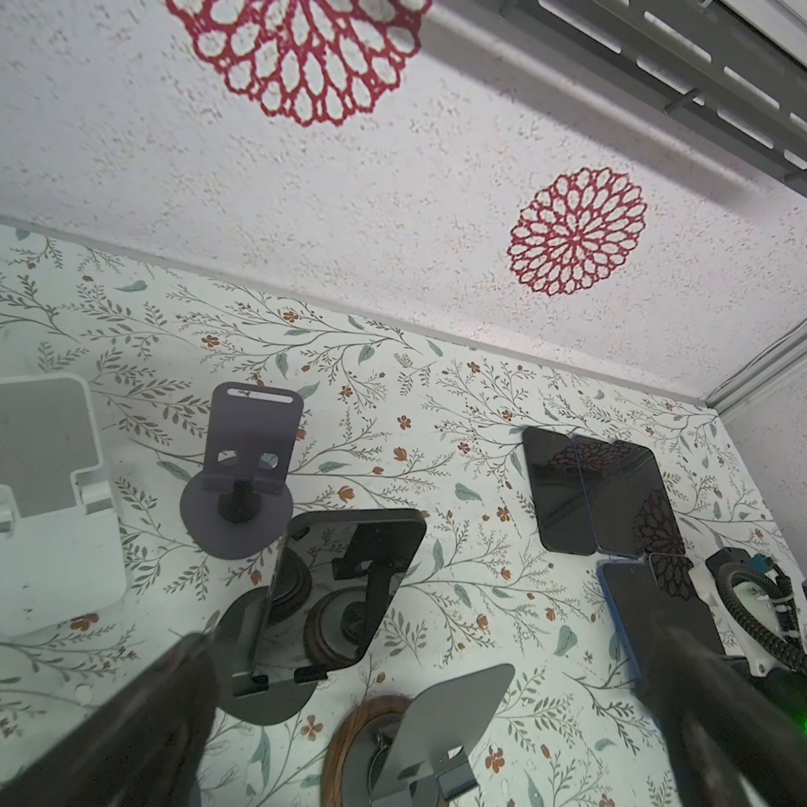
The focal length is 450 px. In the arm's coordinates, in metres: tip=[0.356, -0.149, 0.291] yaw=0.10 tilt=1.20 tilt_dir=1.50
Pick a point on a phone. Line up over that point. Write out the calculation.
Phone: pixel (345, 586)
Going straight down, the gripper lands at: (274, 757)
Offset right in the image: about 0.004 m
Offset up in the image: about 0.060 m
Image right, in the arm's axes = (cos(yaw), sin(yaw)) = (cos(0.10), sin(0.10)) = (0.995, 0.100)
Image up, in the arm's axes = (-sin(yaw), cos(yaw)) = (-0.100, 0.995)
Move = offset right * image right + offset up * image up = 0.004 * (0.995, 0.100) + 0.060 * (-0.100, 0.995) = (-0.002, 0.060) m
Target = tip + move = (0.356, -0.149) + (-0.002, 0.060) = (0.354, -0.089) m
Length of the move = sqrt((-0.002)^2 + 0.060^2) = 0.060 m
Already lined up (within 0.02 m)? 0.060 >= 0.02, so no
